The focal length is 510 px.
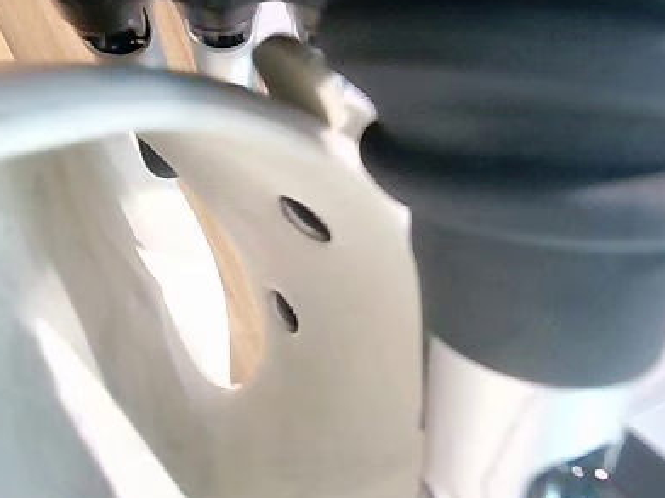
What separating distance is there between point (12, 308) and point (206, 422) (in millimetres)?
64

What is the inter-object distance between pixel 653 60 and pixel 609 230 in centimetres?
1.3

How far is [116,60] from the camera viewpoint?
0.110m

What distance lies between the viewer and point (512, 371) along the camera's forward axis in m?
0.051

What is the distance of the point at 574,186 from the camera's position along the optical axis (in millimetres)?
43

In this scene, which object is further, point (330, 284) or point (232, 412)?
point (232, 412)

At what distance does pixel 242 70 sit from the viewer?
116 millimetres

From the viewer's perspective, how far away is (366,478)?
11.9 centimetres

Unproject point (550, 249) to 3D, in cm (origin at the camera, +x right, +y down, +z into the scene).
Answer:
(1.8, 0.0, 4.5)

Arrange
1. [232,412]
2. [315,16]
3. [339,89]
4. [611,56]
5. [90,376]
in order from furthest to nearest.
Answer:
[232,412]
[90,376]
[339,89]
[315,16]
[611,56]

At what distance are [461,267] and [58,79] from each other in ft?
0.205

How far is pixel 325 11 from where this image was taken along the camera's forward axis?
0.055m

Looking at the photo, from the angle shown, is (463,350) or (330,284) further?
(330,284)

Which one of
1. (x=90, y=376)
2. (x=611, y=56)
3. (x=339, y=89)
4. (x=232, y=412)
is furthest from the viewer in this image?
(x=232, y=412)

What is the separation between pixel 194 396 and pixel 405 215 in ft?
0.312

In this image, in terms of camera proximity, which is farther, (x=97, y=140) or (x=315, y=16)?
(x=97, y=140)

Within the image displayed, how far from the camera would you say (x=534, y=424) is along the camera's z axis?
0.176 feet

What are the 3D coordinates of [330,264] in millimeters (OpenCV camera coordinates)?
(0, 3, 102)

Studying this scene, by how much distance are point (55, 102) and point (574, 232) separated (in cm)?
6.4

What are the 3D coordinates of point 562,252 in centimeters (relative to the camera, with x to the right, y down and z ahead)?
(1.9, 0.0, 4.6)

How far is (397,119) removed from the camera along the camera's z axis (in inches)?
2.05

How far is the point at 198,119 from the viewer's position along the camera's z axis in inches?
3.15
